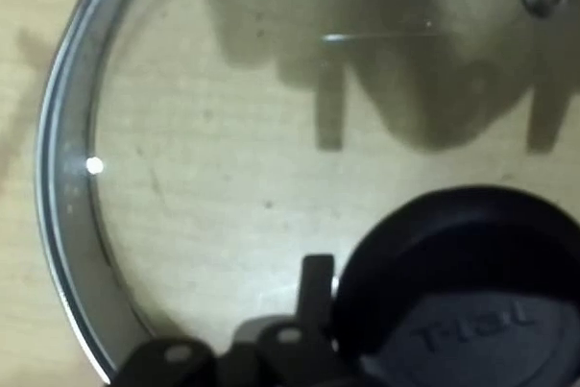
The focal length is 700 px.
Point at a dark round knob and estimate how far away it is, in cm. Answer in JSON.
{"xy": [482, 352], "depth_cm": 13.2}
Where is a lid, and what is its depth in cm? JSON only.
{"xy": [415, 160], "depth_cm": 20.6}
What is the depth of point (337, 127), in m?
0.202
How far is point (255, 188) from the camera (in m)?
0.210
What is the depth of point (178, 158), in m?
0.206
